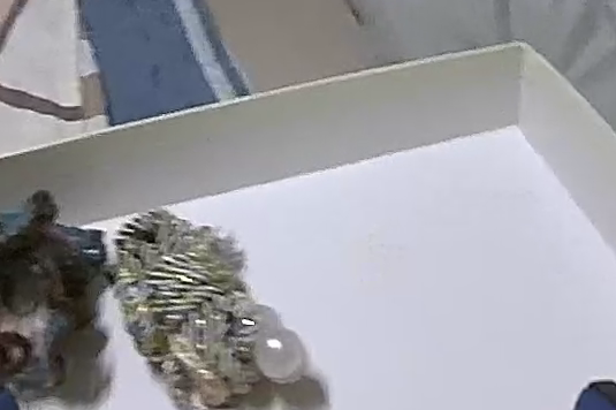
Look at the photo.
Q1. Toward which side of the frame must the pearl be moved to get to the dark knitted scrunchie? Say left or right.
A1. Left.

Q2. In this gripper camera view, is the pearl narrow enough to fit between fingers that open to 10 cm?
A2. Yes.

